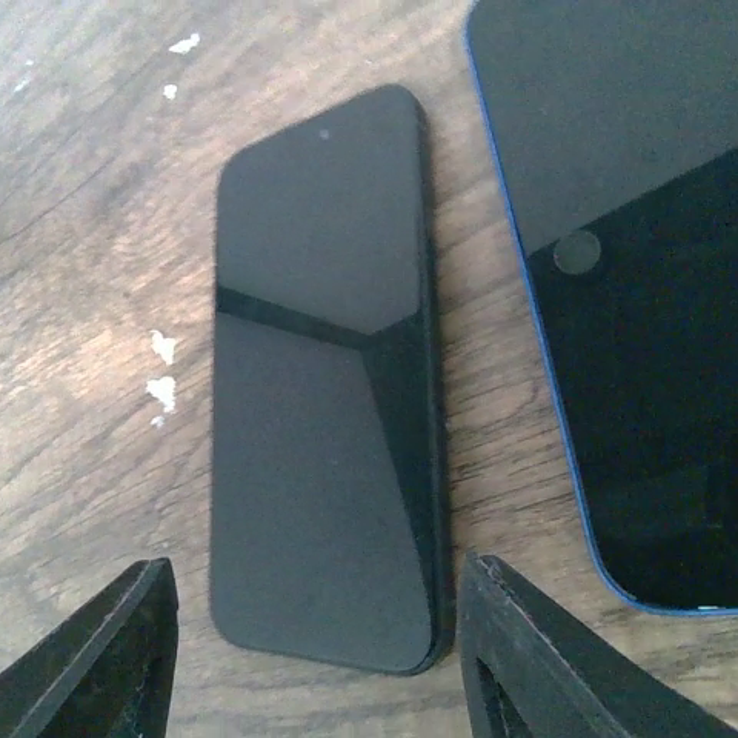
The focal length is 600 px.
the phone at pixel (332, 549) estimated length: 0.15 m
